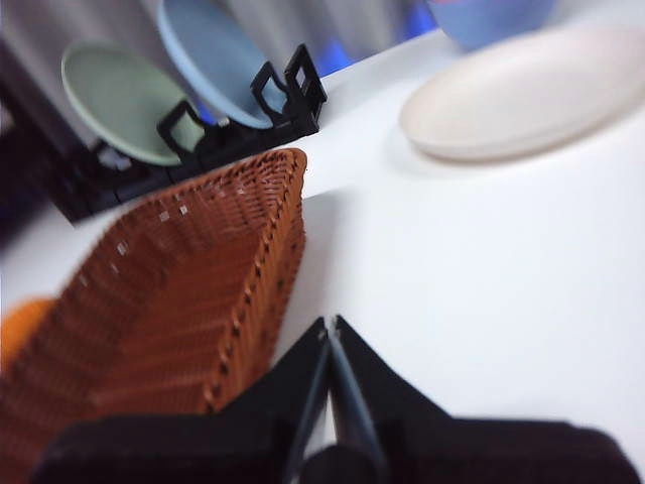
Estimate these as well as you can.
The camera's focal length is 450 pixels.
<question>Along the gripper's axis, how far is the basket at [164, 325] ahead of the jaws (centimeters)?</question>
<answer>20.0 cm</answer>
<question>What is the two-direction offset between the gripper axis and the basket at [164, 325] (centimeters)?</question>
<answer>Left 12.8 cm, down 11.6 cm</answer>
